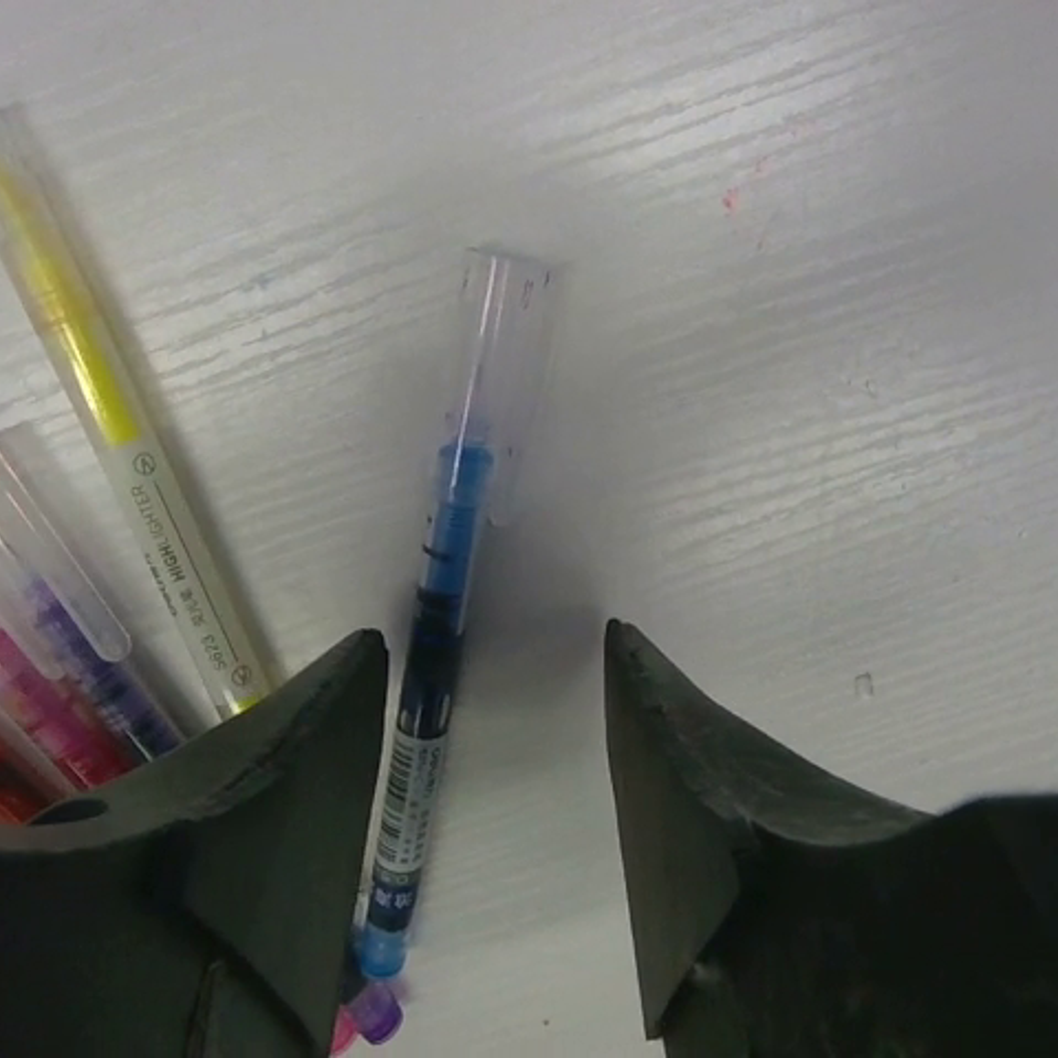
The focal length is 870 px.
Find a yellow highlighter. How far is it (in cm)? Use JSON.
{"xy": [104, 406], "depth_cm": 14.1}
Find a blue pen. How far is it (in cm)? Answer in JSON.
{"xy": [437, 640], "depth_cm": 15.1}
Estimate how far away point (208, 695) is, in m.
0.16
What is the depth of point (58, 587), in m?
0.15
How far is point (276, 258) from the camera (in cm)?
13.8
